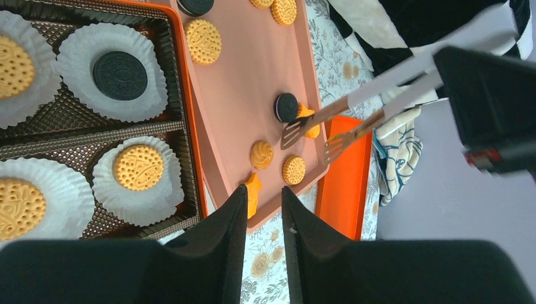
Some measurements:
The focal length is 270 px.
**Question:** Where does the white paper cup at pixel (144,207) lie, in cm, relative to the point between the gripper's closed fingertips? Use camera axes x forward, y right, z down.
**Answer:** (13.7, -13.0, 3.7)

